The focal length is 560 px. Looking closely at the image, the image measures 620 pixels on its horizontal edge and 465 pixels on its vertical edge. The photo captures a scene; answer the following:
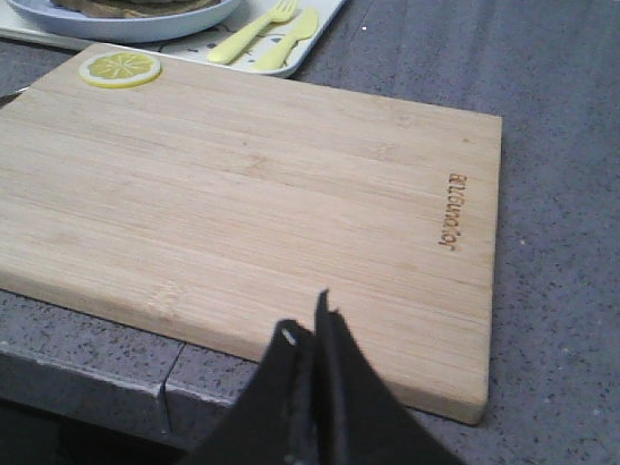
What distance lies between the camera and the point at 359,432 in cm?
7.4

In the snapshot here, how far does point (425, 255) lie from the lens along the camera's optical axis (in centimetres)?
28.6

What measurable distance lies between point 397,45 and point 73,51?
0.965ft

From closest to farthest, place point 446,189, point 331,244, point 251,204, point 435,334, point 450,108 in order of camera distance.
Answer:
point 435,334 → point 331,244 → point 251,204 → point 446,189 → point 450,108

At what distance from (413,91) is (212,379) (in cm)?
30.9

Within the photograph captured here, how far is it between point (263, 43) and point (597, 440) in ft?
1.33

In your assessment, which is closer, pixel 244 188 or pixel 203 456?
pixel 203 456

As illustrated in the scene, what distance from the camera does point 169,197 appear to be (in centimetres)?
31.0

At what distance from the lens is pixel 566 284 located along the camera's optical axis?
300 mm

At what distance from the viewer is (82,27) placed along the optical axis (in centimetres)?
45.0

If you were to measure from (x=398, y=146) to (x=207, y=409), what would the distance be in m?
0.20

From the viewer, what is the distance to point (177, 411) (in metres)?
0.25

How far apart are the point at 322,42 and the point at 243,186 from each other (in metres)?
0.26

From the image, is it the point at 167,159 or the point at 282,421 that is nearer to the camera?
the point at 282,421

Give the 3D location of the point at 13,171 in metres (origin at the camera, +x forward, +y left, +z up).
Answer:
(0.320, 0.171, 0.035)

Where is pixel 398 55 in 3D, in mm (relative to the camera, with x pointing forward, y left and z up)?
(513, -82, 165)

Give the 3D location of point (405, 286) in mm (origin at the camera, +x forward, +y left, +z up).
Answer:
(269, -46, -26)

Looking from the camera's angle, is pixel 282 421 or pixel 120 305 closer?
pixel 282 421

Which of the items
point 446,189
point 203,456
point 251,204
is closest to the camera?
point 203,456

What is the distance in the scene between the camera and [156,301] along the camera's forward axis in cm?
25.5

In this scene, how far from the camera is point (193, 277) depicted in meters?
0.27

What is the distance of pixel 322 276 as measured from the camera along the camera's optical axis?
27.2cm

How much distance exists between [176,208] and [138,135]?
0.08m
